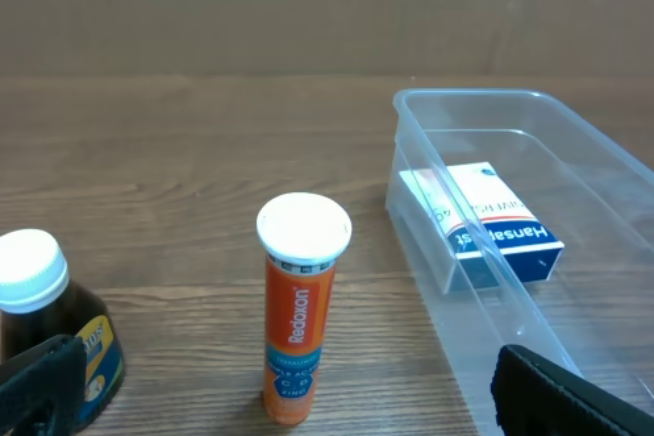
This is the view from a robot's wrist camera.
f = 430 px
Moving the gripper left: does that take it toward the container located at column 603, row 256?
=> no
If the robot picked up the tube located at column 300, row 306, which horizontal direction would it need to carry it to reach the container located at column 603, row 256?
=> right
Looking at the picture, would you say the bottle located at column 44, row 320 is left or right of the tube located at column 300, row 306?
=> left
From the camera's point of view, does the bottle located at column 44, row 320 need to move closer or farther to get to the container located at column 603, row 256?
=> farther
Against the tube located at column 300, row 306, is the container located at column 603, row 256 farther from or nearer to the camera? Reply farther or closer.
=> farther
